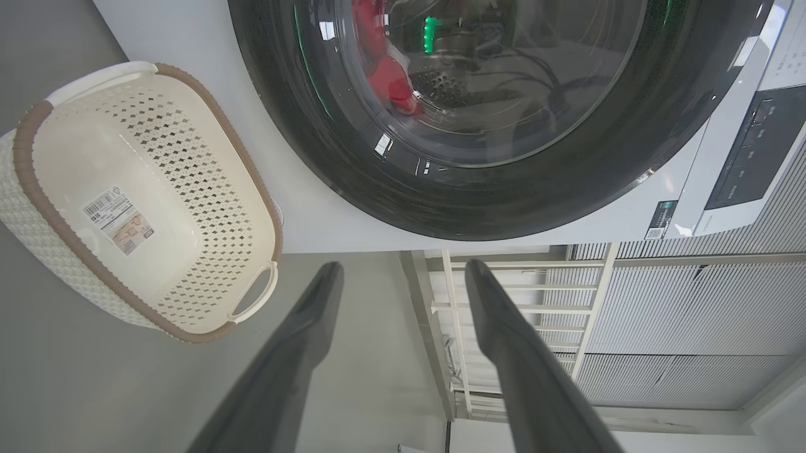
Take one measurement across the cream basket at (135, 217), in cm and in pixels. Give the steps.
Real size ≈ 25.9 cm
Endpoints: (69, 284), (229, 124)
Size in pixels = sqrt((229 - 69)^2 + (284 - 124)^2) = 226 px
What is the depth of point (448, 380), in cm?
231.4
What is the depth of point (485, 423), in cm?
253.4
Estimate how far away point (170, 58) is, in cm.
38.6
